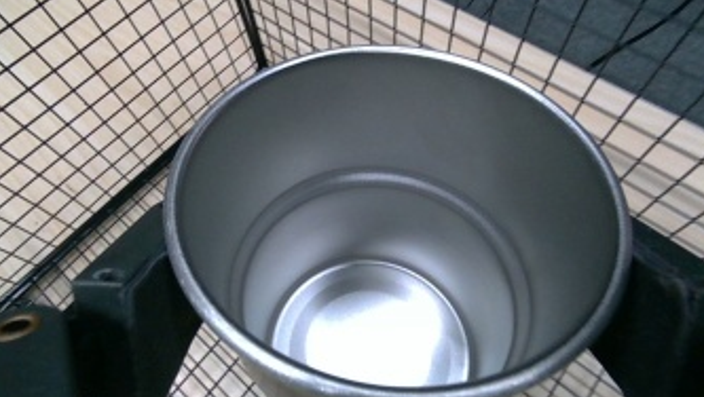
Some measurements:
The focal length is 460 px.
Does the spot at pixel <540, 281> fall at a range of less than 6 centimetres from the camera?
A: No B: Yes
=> A
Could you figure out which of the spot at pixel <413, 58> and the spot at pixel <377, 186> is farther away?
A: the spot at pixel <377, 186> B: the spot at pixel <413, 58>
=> A
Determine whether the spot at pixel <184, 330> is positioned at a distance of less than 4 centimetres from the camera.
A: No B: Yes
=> A
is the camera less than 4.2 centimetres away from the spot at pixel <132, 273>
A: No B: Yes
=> A
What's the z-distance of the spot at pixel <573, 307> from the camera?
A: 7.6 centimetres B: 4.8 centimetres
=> A
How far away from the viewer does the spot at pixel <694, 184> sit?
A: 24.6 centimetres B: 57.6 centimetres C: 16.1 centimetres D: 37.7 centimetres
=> A
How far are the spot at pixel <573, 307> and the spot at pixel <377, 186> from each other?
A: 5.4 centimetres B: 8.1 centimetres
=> A
